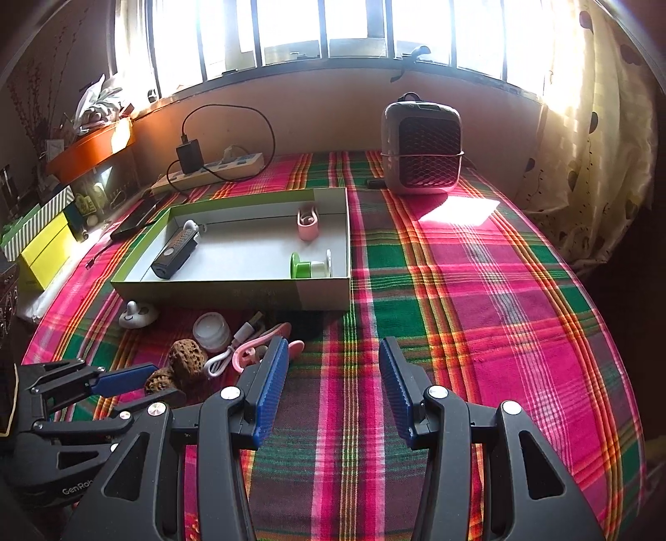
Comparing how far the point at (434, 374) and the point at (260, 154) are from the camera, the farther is the point at (260, 154).
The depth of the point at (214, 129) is 477 millimeters.
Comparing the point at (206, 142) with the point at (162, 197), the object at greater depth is the point at (206, 142).
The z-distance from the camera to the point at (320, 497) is 102 millimeters.
